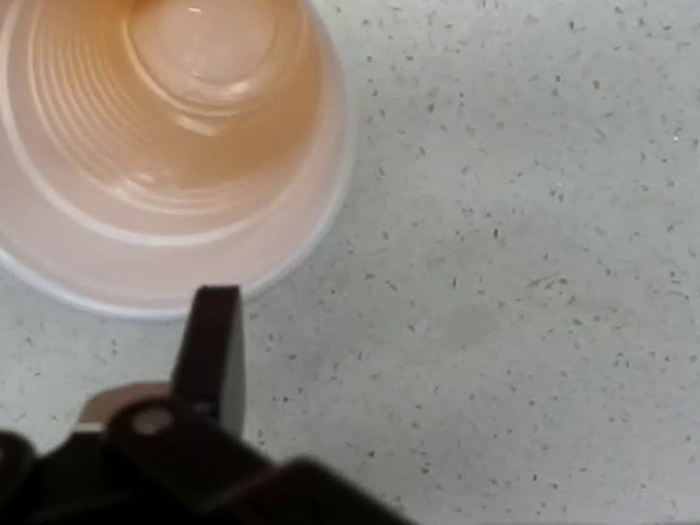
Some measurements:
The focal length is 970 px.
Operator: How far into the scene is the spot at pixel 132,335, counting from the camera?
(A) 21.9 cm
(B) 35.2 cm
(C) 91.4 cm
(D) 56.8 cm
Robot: B
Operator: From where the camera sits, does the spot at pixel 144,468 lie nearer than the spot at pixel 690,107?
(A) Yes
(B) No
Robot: A
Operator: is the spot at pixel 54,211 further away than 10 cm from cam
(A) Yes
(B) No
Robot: A
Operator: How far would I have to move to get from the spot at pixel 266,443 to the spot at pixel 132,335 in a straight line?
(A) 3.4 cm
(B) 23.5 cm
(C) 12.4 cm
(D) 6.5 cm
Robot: D
